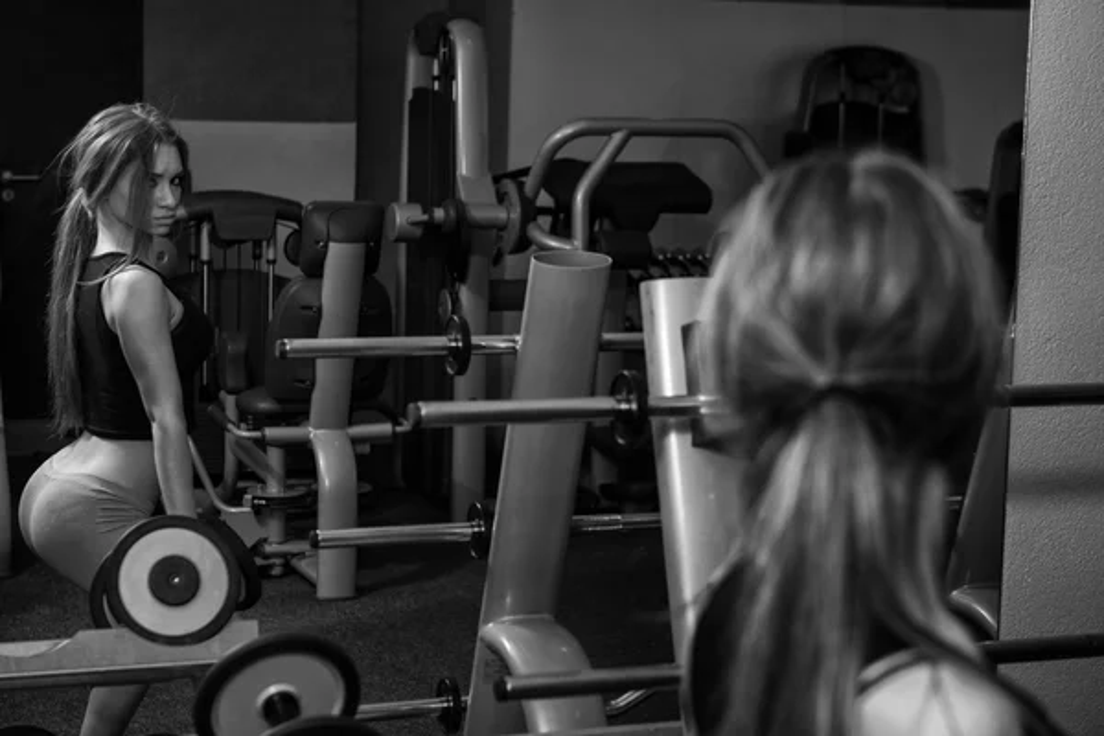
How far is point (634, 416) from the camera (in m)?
1.688
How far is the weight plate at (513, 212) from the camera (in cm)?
414.5
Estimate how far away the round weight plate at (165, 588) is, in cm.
170.7
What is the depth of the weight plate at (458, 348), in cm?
207.8
